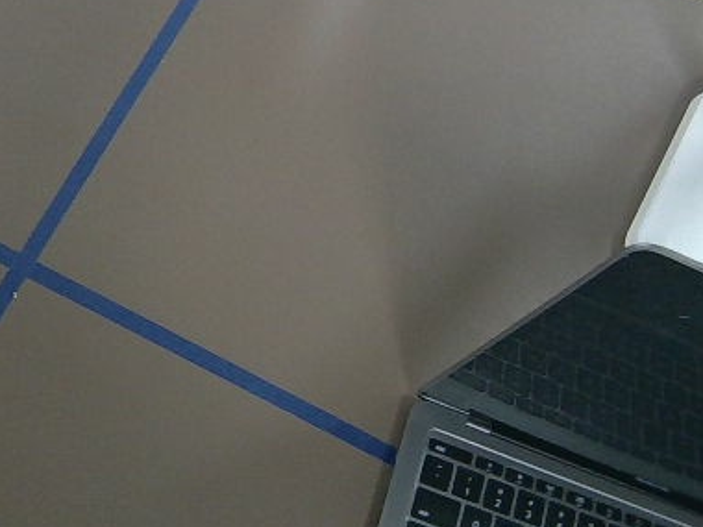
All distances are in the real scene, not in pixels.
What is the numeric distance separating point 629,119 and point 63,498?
434 mm

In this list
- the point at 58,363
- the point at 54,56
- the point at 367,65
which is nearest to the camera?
the point at 58,363

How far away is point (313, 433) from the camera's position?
0.485 m

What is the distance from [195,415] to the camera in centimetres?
46.9

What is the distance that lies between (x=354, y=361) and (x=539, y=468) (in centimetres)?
12.3

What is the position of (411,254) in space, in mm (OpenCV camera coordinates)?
(36, -6, 528)

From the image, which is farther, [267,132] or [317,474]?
[267,132]

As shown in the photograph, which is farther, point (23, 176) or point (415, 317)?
point (415, 317)

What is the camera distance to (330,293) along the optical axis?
50.8cm

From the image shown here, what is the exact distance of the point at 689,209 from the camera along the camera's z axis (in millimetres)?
579

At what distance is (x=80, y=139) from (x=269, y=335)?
6.22 inches

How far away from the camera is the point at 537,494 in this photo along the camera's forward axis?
0.505 metres

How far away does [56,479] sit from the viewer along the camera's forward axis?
441 millimetres

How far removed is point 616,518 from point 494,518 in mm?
75

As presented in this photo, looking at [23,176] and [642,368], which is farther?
[23,176]

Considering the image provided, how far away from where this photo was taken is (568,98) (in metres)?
0.589

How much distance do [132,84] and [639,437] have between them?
35.0 centimetres

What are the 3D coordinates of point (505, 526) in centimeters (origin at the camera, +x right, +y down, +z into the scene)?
(8.5, 14.6, 49.4)

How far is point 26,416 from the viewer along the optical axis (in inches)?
17.48

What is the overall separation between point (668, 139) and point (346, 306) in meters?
0.265

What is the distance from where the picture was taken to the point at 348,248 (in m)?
0.518

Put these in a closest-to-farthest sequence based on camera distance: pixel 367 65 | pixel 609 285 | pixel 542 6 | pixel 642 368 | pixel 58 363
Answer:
pixel 609 285
pixel 642 368
pixel 58 363
pixel 367 65
pixel 542 6

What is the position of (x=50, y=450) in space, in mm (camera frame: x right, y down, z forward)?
(-156, 97, 444)
